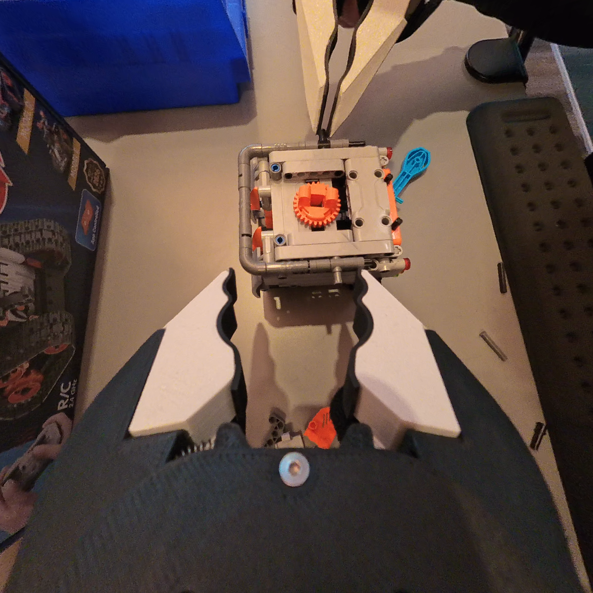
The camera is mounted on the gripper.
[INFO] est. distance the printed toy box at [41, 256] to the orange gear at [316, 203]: 21 cm
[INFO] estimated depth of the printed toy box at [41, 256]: 19 cm
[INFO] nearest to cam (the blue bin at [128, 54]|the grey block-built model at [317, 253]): the grey block-built model
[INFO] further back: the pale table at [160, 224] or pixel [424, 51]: pixel [424, 51]
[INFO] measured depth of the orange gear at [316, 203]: 16 cm
